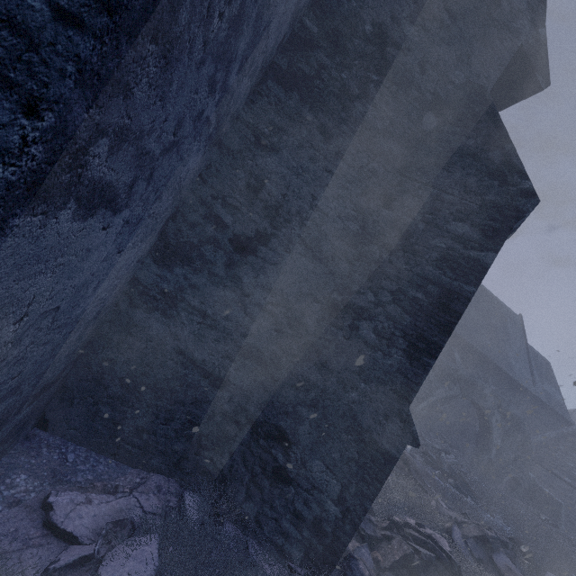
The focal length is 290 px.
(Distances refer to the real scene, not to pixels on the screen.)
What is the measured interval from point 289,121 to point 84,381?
3.67 m

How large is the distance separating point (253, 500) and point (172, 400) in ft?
4.82

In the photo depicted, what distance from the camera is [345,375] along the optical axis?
129 inches

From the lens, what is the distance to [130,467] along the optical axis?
3.35 meters

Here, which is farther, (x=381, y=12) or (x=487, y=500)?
(x=487, y=500)

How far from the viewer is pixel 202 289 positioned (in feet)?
10.8

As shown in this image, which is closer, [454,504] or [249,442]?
[249,442]

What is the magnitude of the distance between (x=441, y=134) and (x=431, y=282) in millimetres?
1905

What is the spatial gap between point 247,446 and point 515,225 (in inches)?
157

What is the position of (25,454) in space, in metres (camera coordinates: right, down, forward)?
(-2.53, 1.60, 2.78)

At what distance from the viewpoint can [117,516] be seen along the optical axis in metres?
2.66

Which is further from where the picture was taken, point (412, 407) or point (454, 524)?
point (412, 407)

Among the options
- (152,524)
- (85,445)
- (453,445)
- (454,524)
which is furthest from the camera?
(453,445)

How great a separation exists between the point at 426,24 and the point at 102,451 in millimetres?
6332

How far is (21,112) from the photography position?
30.5 inches

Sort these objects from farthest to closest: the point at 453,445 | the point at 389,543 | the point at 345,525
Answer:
the point at 453,445 → the point at 389,543 → the point at 345,525

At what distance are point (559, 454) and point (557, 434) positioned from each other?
205 cm

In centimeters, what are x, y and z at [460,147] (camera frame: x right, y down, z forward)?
(208, -170, 347)

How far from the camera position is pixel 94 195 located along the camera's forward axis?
133cm

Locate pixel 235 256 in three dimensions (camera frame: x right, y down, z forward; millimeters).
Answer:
(-610, -370, 3336)

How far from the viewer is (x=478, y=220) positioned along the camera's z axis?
3.22 m

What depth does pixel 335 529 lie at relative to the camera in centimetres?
295

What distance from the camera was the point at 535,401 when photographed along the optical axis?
944 inches
